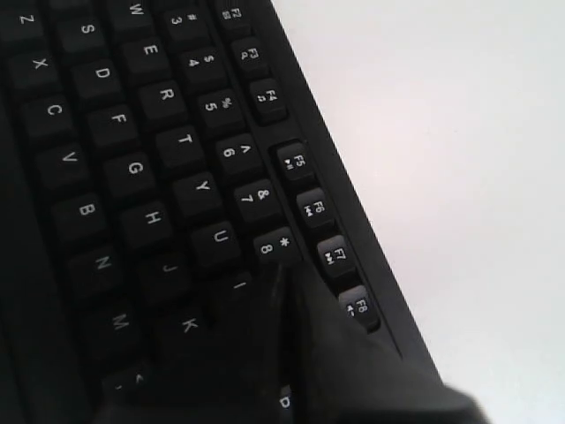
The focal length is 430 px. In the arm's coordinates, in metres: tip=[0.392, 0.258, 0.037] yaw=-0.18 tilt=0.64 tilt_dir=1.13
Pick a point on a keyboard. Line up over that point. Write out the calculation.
Keyboard: at (171, 163)
Where the gripper would land: (269, 314)
Error right in the image ≈ -0.037 m
Error up in the image ≈ 0.050 m
Image right, in the arm's axes = (cos(yaw), sin(yaw)) = (cos(-0.18), sin(-0.18)) = (0.984, -0.179)
Image up, in the arm's axes = (-sin(yaw), cos(yaw)) = (0.179, 0.984)
Move = error right * image right + error up * image up = -0.037 * (0.984, -0.179) + 0.050 * (0.179, 0.984) = (-0.027, 0.056) m
Target = tip + move = (0.392, 0.258) + (-0.027, 0.056) = (0.365, 0.314) m
Length of the move = sqrt((-0.027)^2 + 0.056^2) = 0.062 m
Already lined up (within 0.02 m)? 0.062 >= 0.02, so no
